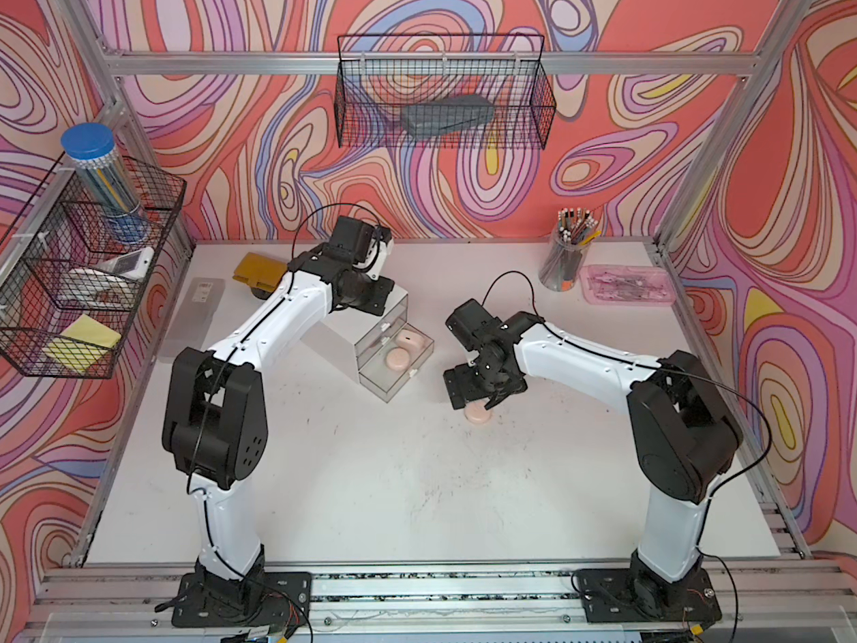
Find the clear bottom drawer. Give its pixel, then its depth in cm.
(387, 359), 99.7 cm
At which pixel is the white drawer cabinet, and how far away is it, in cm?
(347, 333), 88.2 cm
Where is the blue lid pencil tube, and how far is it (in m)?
(91, 148), 0.709 m
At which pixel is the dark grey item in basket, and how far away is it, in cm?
(444, 113), 90.0 cm
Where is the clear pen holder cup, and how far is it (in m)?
(566, 250), 1.055 m
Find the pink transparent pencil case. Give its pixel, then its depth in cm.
(601, 284), 113.9 cm
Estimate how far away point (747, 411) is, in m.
0.98
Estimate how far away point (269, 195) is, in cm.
116.5
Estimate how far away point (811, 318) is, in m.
0.81
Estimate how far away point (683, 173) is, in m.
1.13
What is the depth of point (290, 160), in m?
1.10
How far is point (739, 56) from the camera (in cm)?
91.8
